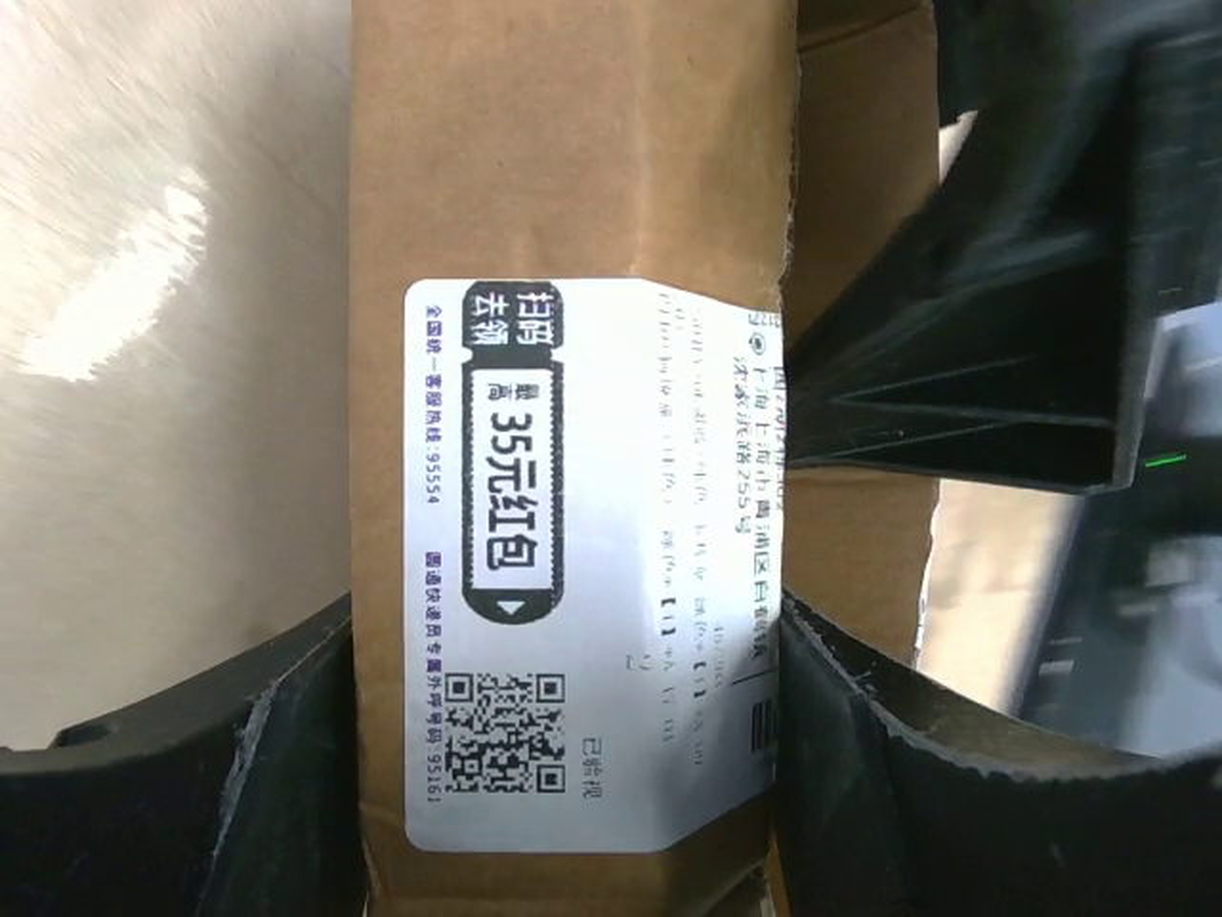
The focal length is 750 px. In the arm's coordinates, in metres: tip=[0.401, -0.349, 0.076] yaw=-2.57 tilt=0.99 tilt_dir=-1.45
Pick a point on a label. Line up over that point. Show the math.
Label: pixel (596, 421)
Spot straight below the gripper: (466, 558)
Offset right in the image ≈ -0.030 m (as if seen from straight overhead; perspective puts the point's pixel right of the landing spot)
Offset up in the image ≈ 0.030 m
Image right, in the arm's axes = (cos(yaw), sin(yaw)) = (cos(-2.57), sin(-2.57)) = (-0.841, -0.541)
Image up, in the arm's axes = (-sin(yaw), cos(yaw)) = (0.541, -0.841)
Move = offset right * image right + offset up * image up = -0.030 * (-0.841, -0.541) + 0.030 * (0.541, -0.841) = (0.041, -0.009) m
Goal = tip + move = (0.401, -0.349) + (0.041, -0.009) = (0.442, -0.358) m
Length of the move = sqrt(0.041^2 + (-0.009)^2) = 0.042 m
Lined up to begin with (within 0.02 m)? 0.042 >= 0.02, so no
